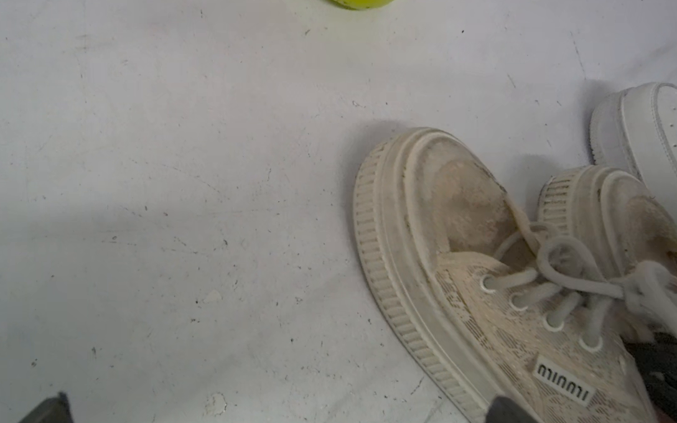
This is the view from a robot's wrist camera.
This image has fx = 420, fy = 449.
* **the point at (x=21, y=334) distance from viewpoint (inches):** 6
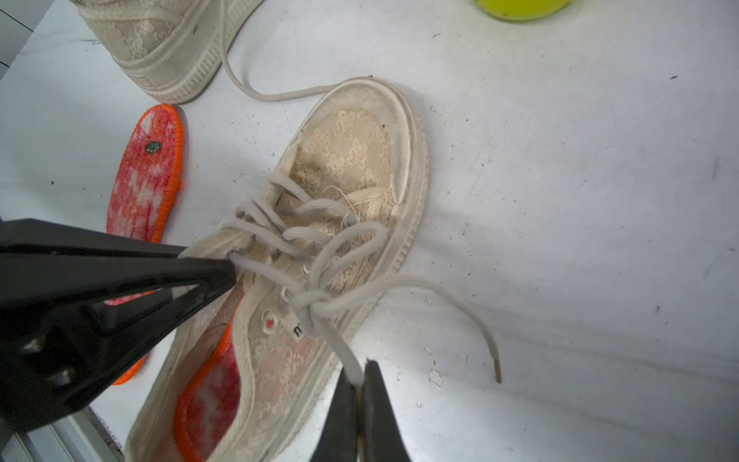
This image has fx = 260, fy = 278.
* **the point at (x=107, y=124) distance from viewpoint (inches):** 11
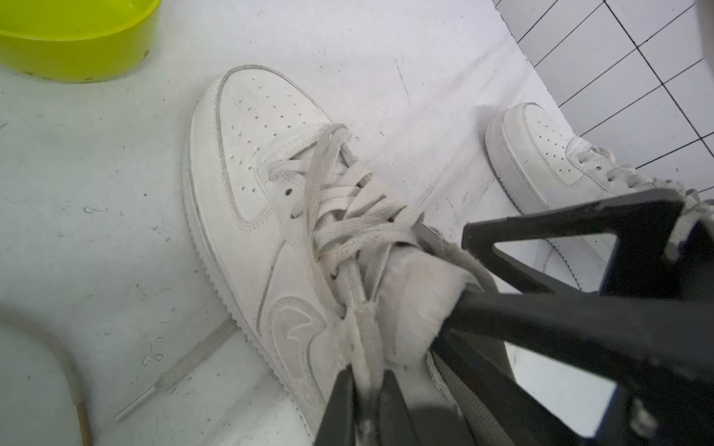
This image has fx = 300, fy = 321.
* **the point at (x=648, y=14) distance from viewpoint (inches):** 15
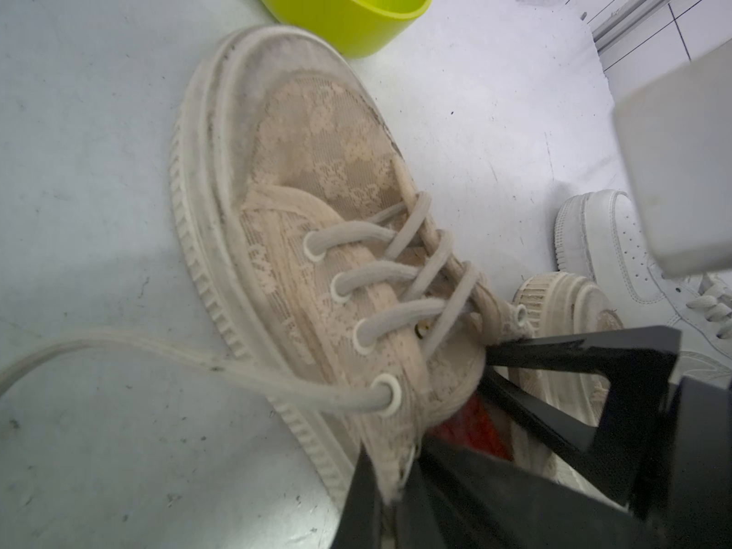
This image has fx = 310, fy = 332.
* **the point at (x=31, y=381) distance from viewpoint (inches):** 4
